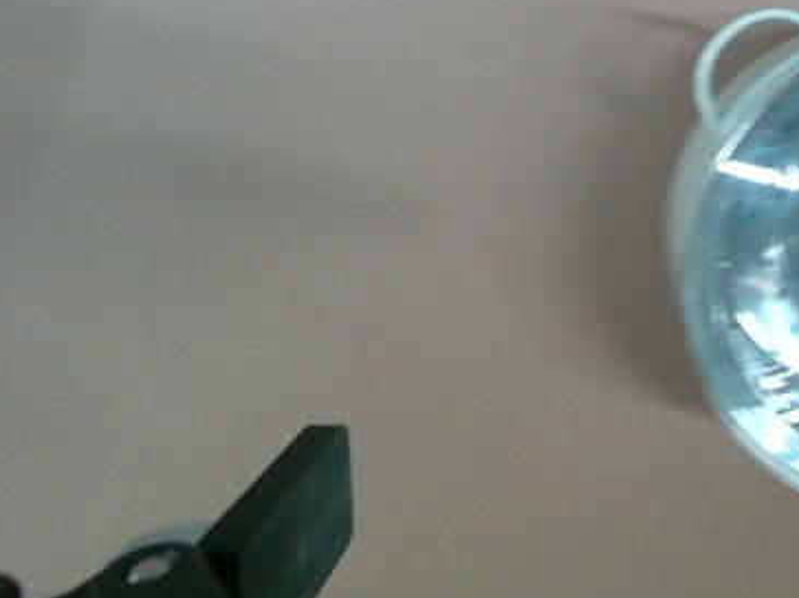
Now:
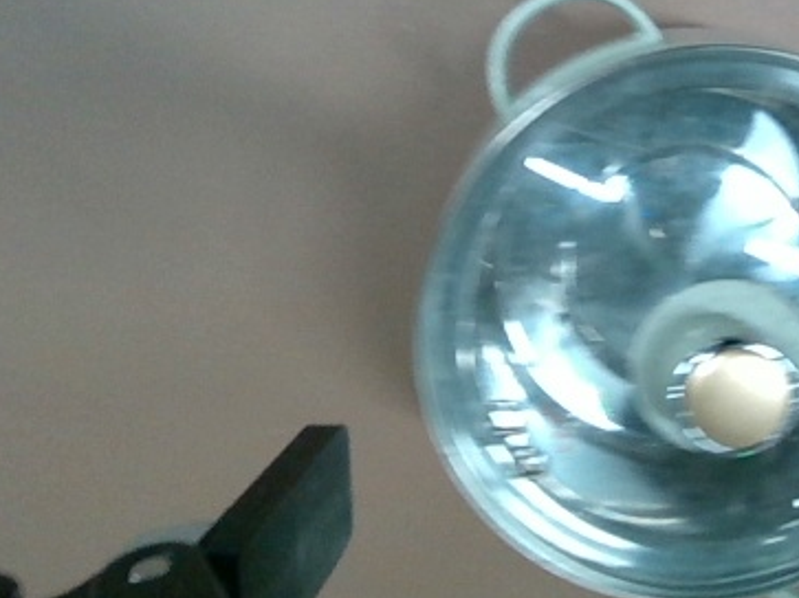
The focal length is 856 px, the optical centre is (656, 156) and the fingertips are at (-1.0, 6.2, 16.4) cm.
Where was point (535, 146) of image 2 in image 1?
[745, 156]
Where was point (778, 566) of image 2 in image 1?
out of view
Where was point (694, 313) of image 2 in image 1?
out of view
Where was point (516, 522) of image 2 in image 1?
out of view
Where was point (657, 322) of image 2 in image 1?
out of view
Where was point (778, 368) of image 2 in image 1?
out of view
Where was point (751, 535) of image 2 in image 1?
out of view
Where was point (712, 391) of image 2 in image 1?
out of view
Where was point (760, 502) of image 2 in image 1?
out of view
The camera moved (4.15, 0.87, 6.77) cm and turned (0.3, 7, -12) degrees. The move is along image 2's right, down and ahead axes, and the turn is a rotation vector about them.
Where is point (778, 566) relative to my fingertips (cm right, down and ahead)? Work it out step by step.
Same point in image 1: out of view, so can't triangulate
Depth: about 37.9 cm
Right of the camera = (x - centre x) * depth / focal length = (778 - 656) * 37.9 / 856 = 5.4 cm
Down from the camera = (y - centre y) * depth / focal length = (566 - 156) * 37.9 / 856 = 18.2 cm
From the fingertips = (right, down, depth) - fingertips = (5.4, 18.2, 37.9) - (-1.0, 6.2, 16.4) = (6.4, 12.0, 21.5) cm
Between the fingers? no
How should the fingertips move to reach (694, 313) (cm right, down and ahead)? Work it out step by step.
Same point in image 1: out of view, so can't triangulate
Depth: about 31.2 cm
Right of the camera = (x - centre x) * depth / focal length = (694 - 656) * 31.2 / 856 = 1.4 cm
Down from the camera = (y - centre y) * depth / focal length = (313 - 156) * 31.2 / 856 = 5.7 cm
From the fingertips = (right, down, depth) - fingertips = (1.4, 5.7, 31.2) - (-1.0, 6.2, 16.4) = (2.4, -0.5, 14.8) cm
Between the fingers? no
